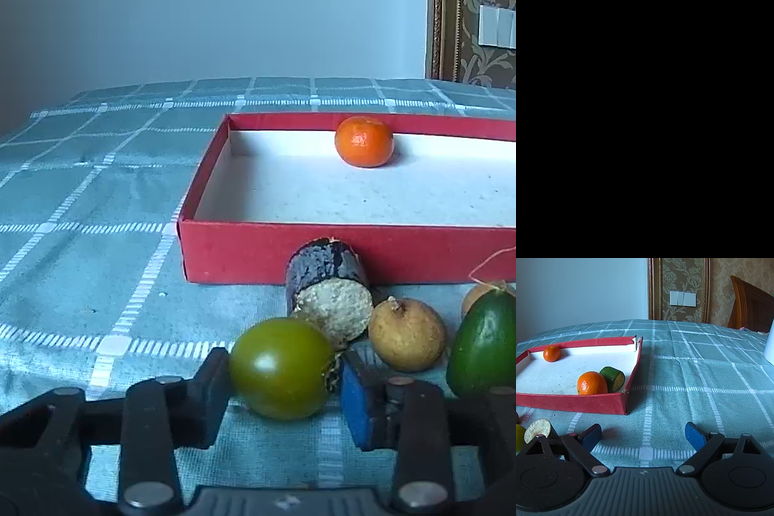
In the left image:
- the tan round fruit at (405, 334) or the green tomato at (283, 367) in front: the green tomato
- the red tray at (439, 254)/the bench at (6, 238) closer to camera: the red tray
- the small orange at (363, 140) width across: 4.4 cm
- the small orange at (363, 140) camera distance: 32.9 cm
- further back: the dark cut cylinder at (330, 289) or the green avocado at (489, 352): the dark cut cylinder
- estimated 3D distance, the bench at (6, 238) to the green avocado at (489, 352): 28.3 cm
